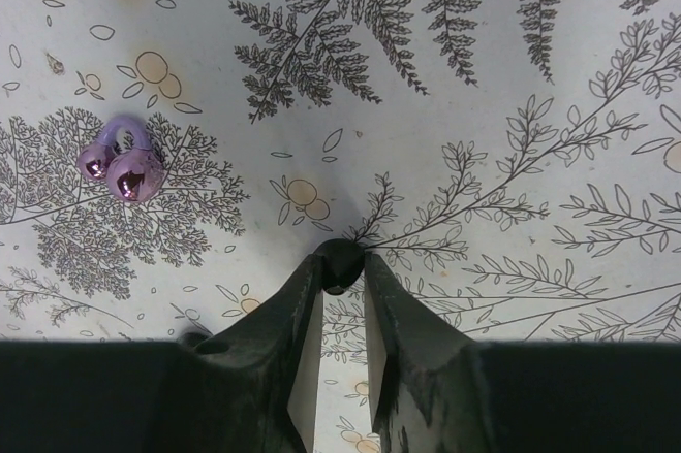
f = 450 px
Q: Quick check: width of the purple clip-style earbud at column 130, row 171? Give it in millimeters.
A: 27 millimeters
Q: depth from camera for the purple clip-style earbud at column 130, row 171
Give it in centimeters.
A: 14.2 centimeters
